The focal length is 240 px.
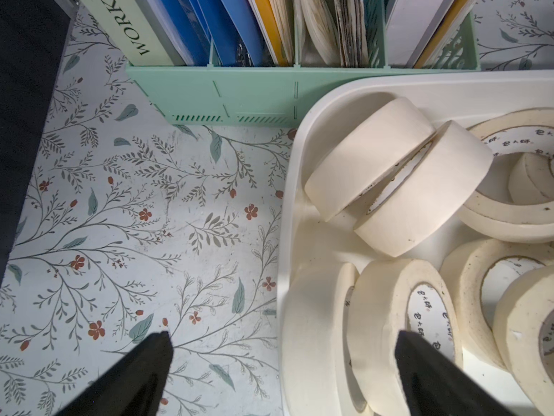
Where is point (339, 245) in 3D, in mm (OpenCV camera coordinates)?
(69, 38, 266)

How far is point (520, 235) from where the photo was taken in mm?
198

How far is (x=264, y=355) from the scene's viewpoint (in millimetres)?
250

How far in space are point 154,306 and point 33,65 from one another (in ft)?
1.25

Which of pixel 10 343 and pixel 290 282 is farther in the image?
pixel 10 343

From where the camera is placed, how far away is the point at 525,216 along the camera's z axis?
19.1cm

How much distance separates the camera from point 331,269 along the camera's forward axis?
18.1 cm

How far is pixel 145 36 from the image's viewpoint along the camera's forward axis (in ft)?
0.67

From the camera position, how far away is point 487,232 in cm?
21.9

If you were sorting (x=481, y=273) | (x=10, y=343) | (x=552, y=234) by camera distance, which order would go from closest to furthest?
(x=552, y=234) → (x=481, y=273) → (x=10, y=343)

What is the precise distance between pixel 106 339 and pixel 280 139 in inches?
11.29

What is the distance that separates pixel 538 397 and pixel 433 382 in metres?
0.20

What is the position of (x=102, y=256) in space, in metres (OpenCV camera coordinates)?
(-0.203, 0.053, 0.281)

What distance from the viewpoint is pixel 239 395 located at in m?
0.24

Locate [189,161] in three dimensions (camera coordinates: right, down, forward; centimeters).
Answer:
(-10.8, -5.4, 29.9)

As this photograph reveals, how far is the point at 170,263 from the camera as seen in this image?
0.902 feet

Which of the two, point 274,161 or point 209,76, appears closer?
point 209,76

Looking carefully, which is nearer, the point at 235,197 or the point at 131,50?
the point at 131,50

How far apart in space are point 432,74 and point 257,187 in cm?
19.7

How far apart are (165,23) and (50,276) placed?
0.938 ft

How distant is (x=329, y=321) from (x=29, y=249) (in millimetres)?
354

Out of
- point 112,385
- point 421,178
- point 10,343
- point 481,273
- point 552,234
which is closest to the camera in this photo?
point 112,385

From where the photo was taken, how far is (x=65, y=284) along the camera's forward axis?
27.6cm
